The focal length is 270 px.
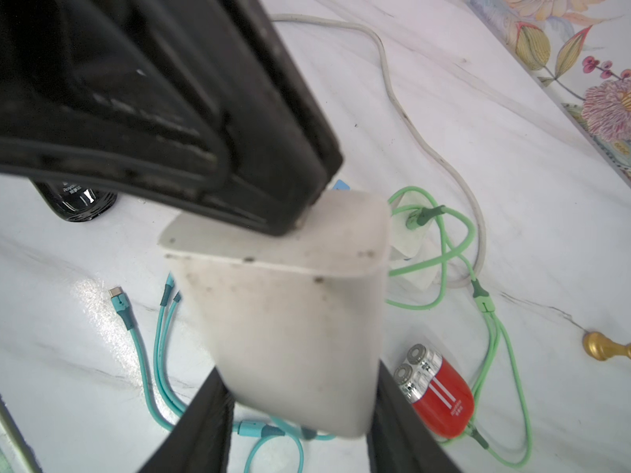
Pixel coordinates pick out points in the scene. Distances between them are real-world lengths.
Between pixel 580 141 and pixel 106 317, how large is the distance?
623 millimetres

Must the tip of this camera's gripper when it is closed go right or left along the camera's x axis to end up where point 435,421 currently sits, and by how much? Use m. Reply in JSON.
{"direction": "right", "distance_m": 0.114}

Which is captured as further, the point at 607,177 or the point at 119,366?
the point at 607,177

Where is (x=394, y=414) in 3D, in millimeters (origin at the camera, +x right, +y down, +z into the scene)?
(18, 38, 64)

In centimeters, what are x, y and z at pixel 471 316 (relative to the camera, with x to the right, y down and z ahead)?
(17.3, 8.3, 31.2)

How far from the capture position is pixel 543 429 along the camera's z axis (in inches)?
12.10

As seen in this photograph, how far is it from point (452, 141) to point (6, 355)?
50.8 centimetres

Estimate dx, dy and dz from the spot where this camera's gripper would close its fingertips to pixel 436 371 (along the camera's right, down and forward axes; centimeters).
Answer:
(11.8, 7.0, 16.5)

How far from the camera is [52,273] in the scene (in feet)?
0.756

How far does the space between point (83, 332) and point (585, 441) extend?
52.4 cm

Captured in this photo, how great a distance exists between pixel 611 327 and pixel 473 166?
9.59 inches

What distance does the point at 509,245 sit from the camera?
34.0 cm

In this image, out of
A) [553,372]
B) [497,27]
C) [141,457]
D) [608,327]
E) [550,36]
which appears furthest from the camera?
[497,27]

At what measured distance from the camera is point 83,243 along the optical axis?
0.240 meters

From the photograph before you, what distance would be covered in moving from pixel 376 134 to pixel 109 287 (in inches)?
12.85

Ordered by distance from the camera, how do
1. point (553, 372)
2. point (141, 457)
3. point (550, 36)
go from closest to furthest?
1. point (141, 457)
2. point (553, 372)
3. point (550, 36)

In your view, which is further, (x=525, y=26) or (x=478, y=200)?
(x=525, y=26)

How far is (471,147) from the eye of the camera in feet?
1.163

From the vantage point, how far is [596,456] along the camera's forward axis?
1.034 feet

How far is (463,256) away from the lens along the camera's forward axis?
0.322 m

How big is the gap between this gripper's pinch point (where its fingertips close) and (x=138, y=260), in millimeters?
227

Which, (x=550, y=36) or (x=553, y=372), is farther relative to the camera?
(x=550, y=36)

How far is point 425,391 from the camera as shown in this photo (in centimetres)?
25.5

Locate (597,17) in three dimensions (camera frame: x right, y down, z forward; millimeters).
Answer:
(355, -258, 349)

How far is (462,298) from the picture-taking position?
0.314 meters

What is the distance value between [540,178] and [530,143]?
4.8 cm

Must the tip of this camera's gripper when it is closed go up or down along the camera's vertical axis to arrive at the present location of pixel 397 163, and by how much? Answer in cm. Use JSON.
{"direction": "up", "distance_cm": 13.1}
